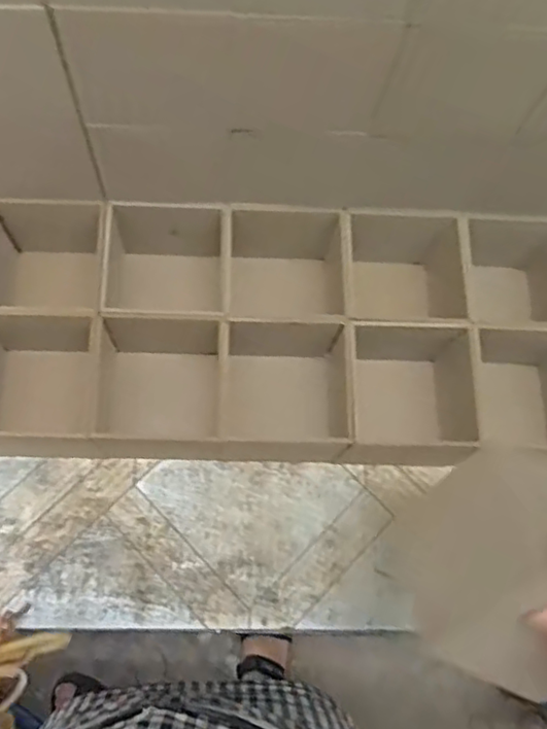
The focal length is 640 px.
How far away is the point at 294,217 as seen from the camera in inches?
24.74

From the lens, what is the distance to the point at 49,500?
611 mm

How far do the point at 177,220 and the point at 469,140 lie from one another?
0.915 feet

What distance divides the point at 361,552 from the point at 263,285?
12.16 inches

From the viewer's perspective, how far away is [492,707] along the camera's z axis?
4.217ft

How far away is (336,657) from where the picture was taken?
1361 millimetres

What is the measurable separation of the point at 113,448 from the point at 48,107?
290mm

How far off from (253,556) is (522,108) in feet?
1.455

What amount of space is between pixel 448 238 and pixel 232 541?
37.4 cm

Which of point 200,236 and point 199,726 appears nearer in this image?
point 199,726

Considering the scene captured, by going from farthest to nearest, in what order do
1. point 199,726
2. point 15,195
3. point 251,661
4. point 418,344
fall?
1. point 251,661
2. point 418,344
3. point 15,195
4. point 199,726

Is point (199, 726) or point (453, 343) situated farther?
point (453, 343)

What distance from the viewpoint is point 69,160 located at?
21.82 inches

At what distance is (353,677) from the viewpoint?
135.7 cm

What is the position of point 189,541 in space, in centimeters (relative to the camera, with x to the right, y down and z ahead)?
(-8.3, 17.0, 61.2)

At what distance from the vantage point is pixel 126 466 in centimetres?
62.8

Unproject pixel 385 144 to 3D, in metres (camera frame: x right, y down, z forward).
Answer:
(0.093, -0.185, 0.546)

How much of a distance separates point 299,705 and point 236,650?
2.027 feet

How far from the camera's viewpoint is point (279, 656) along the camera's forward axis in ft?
3.893

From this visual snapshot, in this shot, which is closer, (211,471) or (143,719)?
(143,719)

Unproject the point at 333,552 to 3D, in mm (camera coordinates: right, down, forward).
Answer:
(55, 182, 621)

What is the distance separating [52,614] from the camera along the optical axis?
1.907 ft

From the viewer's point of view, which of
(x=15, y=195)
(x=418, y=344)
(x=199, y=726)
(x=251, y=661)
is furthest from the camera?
(x=251, y=661)
